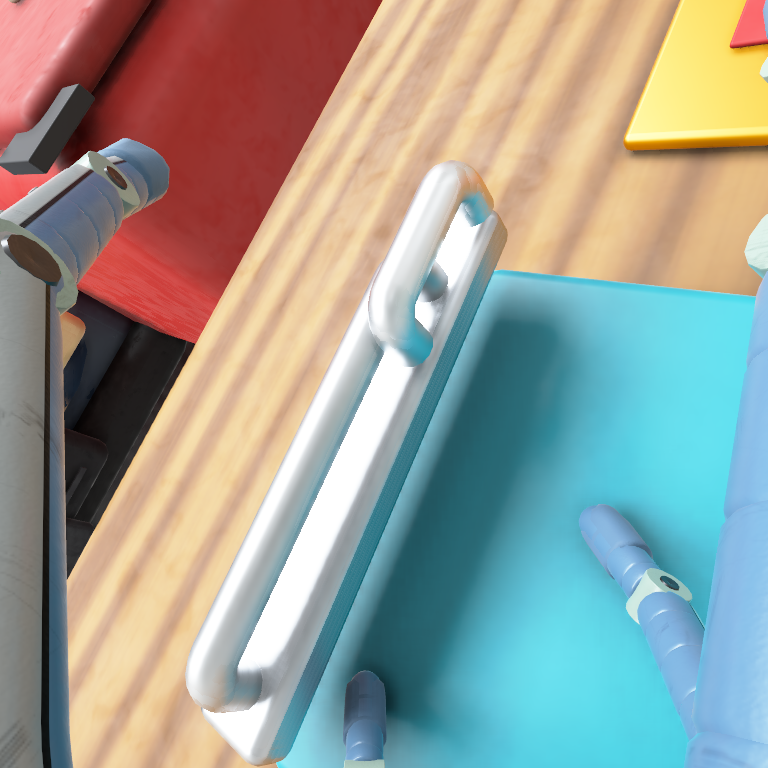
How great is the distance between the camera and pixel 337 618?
19.0cm

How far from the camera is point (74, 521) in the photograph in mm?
1375

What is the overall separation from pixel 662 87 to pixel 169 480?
44.2 cm

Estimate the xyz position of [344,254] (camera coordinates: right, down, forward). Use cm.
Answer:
(-3.2, -10.5, 44.0)

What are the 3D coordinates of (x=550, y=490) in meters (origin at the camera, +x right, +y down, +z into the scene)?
(0.063, 0.040, 0.205)

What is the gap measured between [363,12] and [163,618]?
2.834ft

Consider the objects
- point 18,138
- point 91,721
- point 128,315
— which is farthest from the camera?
point 128,315

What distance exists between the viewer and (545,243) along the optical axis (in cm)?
34.3

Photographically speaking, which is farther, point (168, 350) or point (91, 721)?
point (168, 350)

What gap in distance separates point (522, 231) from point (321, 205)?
202 mm

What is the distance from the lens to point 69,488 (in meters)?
1.35

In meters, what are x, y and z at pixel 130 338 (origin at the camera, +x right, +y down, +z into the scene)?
(-0.712, -0.128, 1.526)

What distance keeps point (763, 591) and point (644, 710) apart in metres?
0.16

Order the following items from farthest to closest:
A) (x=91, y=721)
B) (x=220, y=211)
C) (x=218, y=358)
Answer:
1. (x=220, y=211)
2. (x=218, y=358)
3. (x=91, y=721)

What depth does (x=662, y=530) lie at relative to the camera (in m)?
0.18

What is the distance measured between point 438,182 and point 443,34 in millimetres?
398

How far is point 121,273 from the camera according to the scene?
3.015ft

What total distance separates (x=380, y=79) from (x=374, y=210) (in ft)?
0.54

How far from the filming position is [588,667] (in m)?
0.18

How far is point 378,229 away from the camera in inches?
16.95

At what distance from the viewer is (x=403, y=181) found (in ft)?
1.44

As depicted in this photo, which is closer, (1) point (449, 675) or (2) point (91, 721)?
(1) point (449, 675)

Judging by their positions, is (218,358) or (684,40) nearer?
(684,40)
